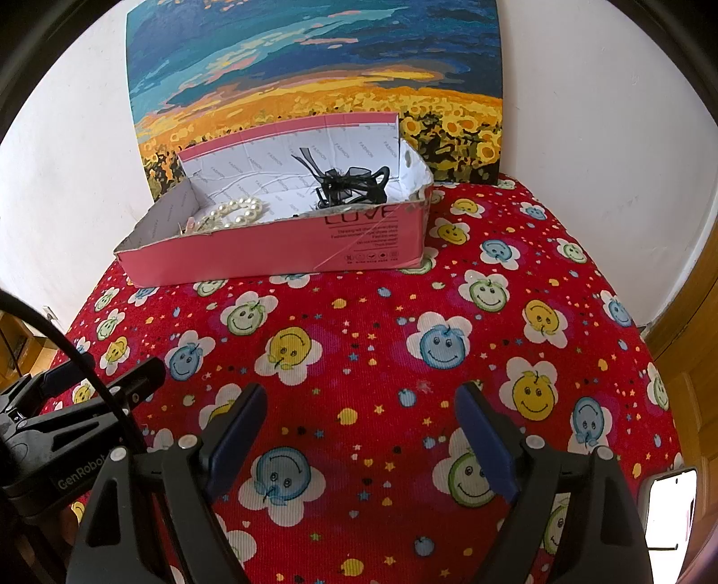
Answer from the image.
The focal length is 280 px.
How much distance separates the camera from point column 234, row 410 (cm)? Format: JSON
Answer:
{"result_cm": 8.5}
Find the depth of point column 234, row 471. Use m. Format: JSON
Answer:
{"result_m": 0.073}
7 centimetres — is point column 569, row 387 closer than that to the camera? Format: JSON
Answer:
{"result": false}
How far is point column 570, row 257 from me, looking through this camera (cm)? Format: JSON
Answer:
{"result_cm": 19.1}
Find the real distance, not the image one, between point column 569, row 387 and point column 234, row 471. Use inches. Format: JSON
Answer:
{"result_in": 6.5}
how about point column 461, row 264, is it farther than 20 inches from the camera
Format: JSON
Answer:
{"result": false}
